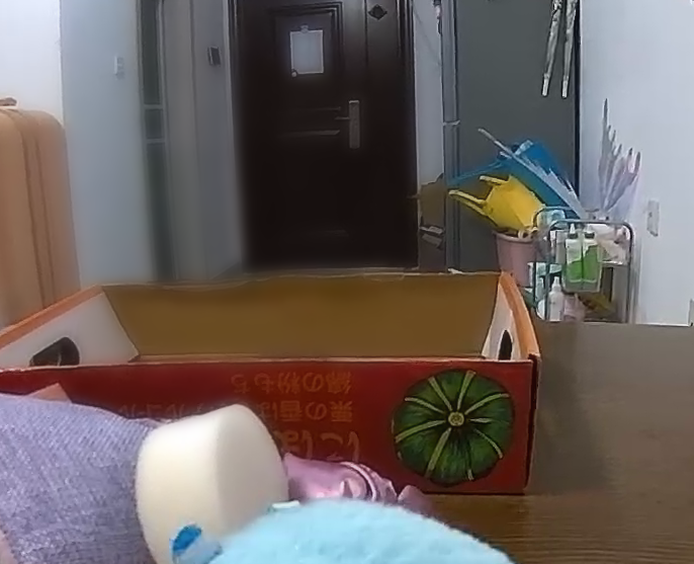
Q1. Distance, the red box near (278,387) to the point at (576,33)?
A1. The distance is about 2.94 metres.

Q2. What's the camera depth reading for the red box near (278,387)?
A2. Roughly 0.36 metres.

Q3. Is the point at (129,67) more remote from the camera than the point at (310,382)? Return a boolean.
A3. true

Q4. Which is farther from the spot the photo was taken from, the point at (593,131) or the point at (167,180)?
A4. The point at (167,180) is further.

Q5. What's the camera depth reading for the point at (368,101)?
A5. Somewhere near 4.84 metres.

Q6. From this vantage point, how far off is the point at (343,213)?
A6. Somewhere near 5.02 metres.

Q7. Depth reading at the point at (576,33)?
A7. Roughly 2.91 metres.

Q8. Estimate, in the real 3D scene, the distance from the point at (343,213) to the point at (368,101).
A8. It's about 0.76 metres.

